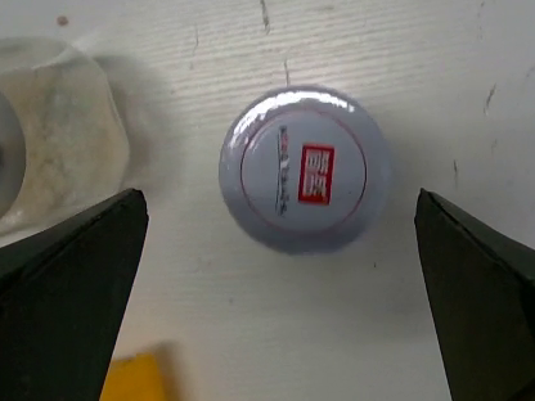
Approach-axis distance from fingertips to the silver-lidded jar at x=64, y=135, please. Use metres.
0.094

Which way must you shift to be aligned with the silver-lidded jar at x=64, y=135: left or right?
left

